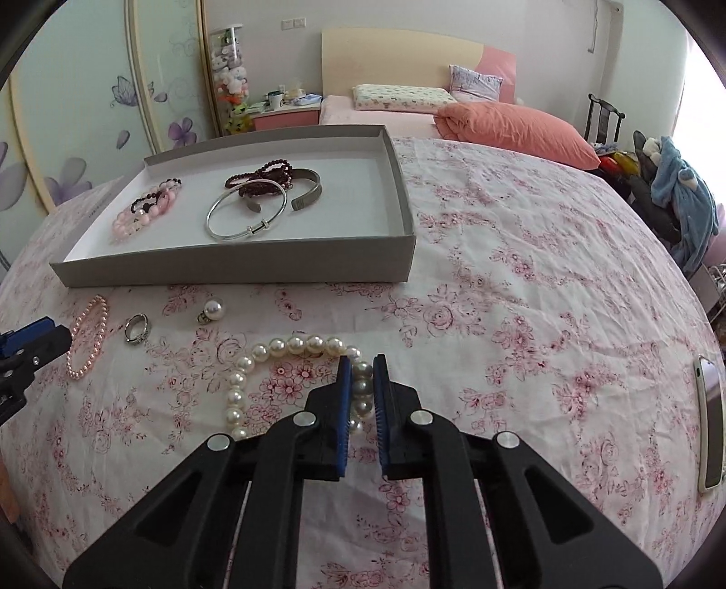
Question: Need depth of the point at (198, 204) from the camera. No need to be exact. Tell me briefly.
Answer: I'd say 0.22 m.

Question: distance camera the point at (207, 77)
No need to be exact. Tell me briefly.
Answer: About 1.36 m from the camera.

Question: Camera distance of the point at (357, 76)? No need to be exact. Tell me briefly.
Answer: 1.54 m or so.

